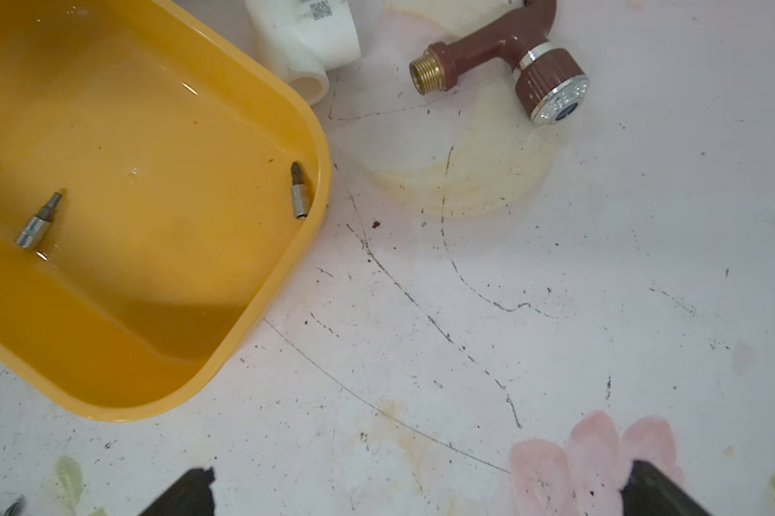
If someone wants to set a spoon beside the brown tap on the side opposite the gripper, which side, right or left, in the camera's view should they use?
right

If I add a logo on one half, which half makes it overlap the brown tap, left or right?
right

